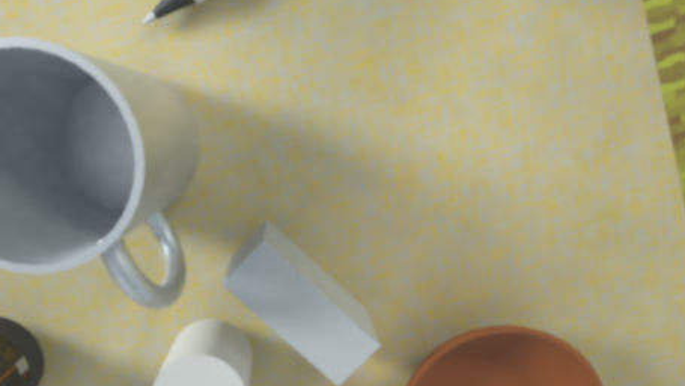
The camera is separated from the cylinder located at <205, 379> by 21 cm.
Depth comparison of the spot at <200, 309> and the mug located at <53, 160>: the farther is the spot at <200, 309>.
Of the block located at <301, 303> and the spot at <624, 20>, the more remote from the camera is the spot at <624, 20>.
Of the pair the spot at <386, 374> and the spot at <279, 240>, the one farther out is the spot at <386, 374>.
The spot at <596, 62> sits 25 cm from the camera.
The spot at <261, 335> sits 26 cm from the camera.
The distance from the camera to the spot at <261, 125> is 24 cm.
